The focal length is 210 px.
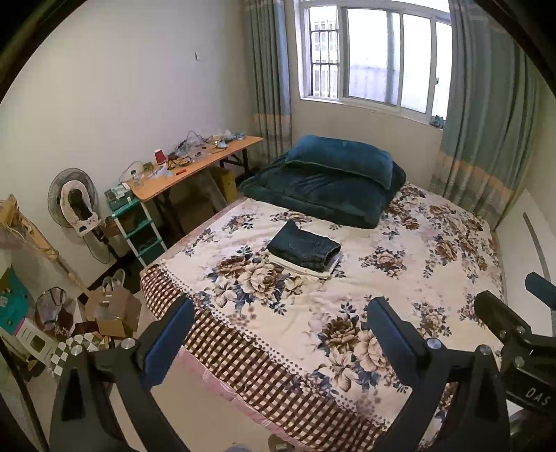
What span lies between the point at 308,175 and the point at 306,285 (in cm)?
77.6

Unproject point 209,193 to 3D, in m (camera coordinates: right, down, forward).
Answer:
(-0.732, -0.395, 2.012)

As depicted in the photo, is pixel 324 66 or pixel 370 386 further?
pixel 324 66

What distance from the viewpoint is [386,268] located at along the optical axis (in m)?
0.988

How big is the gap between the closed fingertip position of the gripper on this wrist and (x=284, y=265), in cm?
89.3

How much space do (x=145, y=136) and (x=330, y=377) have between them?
6.998ft

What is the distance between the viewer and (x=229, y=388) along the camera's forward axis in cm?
60.3

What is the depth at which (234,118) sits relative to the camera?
2.188m

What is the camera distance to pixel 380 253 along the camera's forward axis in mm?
1061

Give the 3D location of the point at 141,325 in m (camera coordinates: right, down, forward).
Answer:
(-1.081, 0.716, 1.258)

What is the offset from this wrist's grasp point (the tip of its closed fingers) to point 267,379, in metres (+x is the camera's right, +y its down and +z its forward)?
(-0.053, 0.489, 0.495)

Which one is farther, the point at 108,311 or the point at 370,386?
the point at 108,311

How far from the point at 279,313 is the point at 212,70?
2.317 metres

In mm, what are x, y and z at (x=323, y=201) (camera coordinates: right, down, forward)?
(248, -192, 1267)

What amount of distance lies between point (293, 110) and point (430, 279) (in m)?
2.278

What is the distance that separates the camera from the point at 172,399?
2.811ft

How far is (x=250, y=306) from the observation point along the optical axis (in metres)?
0.865

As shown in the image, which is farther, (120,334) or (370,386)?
(120,334)

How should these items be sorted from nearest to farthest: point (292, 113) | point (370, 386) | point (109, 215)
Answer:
1. point (370, 386)
2. point (109, 215)
3. point (292, 113)

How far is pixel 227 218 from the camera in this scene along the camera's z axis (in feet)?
4.550

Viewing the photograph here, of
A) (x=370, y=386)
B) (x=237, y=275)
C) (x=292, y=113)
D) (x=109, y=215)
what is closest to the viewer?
(x=370, y=386)

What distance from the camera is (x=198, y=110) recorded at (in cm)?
177.9

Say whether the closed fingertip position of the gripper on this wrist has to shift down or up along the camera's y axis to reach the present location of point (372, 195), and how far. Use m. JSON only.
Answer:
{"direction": "up", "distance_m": 0.260}

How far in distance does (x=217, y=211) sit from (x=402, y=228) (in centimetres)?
174.6

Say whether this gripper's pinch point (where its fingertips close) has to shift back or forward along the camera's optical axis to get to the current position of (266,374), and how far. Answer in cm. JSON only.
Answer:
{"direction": "forward", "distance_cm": 50.9}

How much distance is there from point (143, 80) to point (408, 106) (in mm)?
2448

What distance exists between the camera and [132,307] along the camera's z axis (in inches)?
49.19
